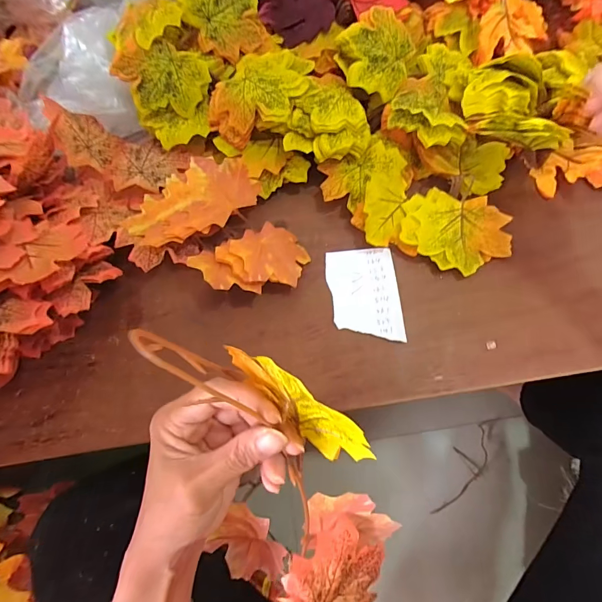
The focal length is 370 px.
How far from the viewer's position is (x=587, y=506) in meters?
0.381

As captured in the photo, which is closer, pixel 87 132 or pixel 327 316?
pixel 327 316

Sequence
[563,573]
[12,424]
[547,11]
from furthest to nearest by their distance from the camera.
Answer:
[547,11] → [563,573] → [12,424]

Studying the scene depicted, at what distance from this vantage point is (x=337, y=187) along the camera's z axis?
386mm

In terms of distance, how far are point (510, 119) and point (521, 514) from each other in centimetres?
68.3

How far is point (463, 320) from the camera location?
0.351 meters

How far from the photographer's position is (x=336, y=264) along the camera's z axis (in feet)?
1.241

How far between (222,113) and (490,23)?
33.1 cm

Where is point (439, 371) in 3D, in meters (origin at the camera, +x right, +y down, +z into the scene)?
(0.124, 0.063, 0.334)

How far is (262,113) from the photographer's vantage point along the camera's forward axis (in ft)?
1.237

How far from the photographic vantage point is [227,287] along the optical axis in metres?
0.331

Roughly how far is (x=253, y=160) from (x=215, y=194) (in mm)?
65

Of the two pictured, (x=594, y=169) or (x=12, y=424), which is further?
(x=594, y=169)

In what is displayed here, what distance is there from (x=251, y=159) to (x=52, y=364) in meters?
0.286

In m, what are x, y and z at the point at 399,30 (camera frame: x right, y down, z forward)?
(0.108, -0.296, 0.410)

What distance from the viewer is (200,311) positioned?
370 millimetres

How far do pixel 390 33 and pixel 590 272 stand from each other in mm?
324

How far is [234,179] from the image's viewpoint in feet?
1.248

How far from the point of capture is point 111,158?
42.6 cm

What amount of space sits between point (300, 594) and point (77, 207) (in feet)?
1.236

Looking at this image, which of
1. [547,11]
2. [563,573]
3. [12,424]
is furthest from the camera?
[547,11]

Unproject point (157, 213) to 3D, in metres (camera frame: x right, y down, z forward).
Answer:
(-0.145, -0.089, 0.378)

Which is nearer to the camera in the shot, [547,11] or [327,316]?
[327,316]
